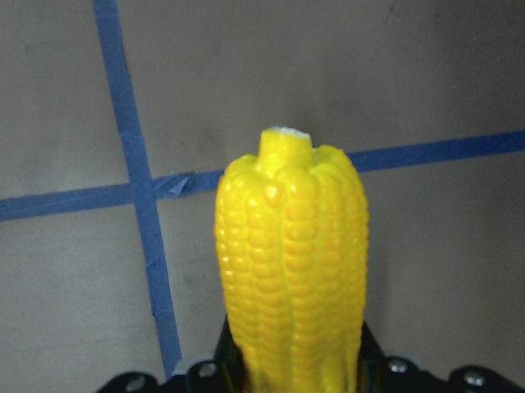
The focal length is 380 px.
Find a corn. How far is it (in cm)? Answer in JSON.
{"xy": [292, 213], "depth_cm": 9.9}
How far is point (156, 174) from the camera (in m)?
0.178
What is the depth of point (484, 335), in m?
0.208
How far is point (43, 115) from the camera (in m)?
0.170
